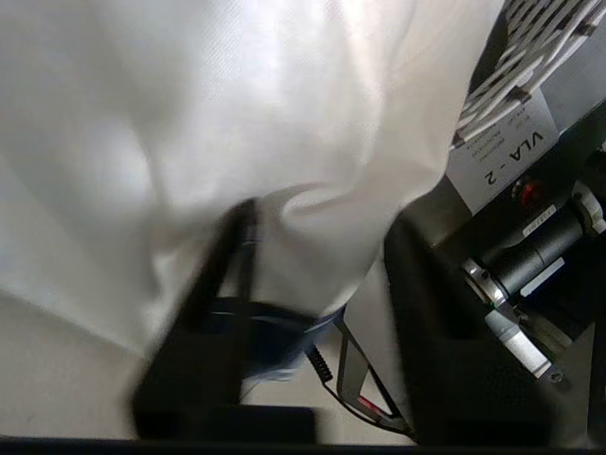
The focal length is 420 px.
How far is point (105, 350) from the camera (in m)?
0.613
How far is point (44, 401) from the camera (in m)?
0.623
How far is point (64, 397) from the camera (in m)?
0.629
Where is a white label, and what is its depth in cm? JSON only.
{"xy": [504, 157], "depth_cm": 35.6}
